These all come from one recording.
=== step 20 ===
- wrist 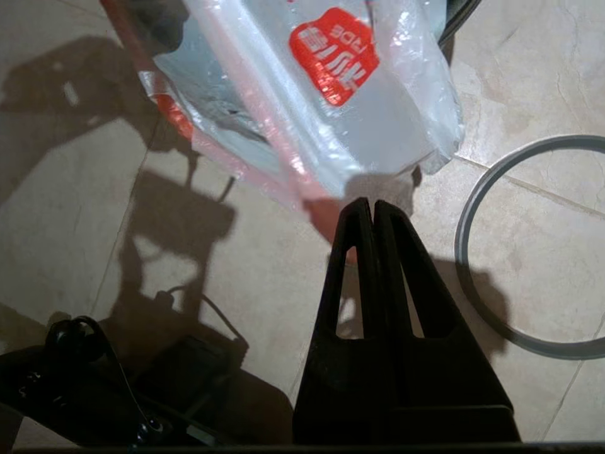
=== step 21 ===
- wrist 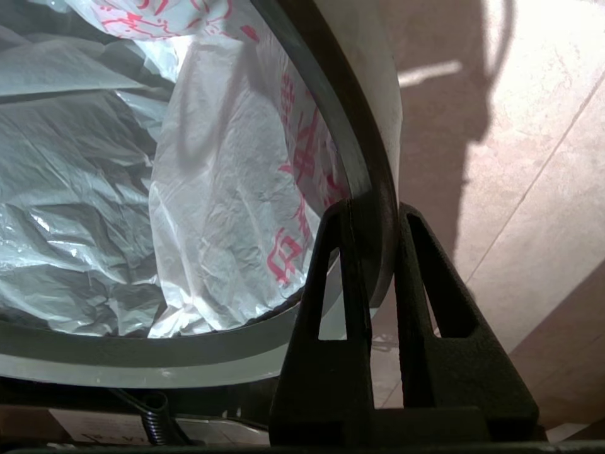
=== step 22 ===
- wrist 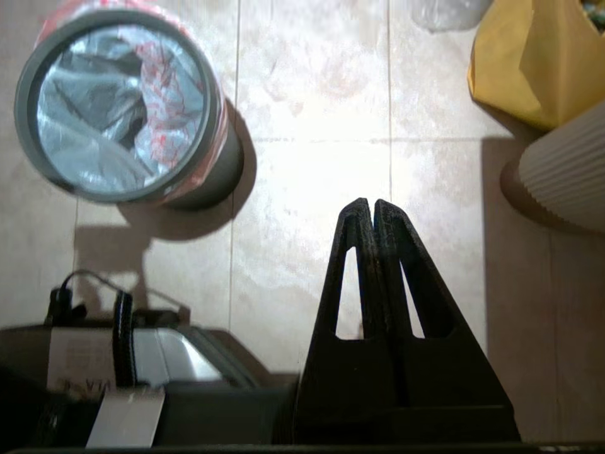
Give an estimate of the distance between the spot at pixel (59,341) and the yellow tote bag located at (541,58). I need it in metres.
0.794 m
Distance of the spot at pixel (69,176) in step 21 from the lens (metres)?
0.210 m
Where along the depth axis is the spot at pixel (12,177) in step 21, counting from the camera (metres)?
0.205 m
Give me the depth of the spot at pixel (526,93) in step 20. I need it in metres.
0.447 m
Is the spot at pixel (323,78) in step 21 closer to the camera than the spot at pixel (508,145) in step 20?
Yes
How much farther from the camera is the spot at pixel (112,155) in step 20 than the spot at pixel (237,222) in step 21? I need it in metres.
0.399 m
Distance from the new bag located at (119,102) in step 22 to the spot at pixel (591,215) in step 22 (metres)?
0.736 m
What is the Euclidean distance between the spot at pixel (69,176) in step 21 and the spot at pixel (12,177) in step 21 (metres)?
0.024 m
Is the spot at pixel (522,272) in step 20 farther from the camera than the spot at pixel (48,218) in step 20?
No
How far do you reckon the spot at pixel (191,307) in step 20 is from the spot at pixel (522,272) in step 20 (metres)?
0.429 m
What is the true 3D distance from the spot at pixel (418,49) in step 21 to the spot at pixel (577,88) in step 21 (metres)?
0.167 m
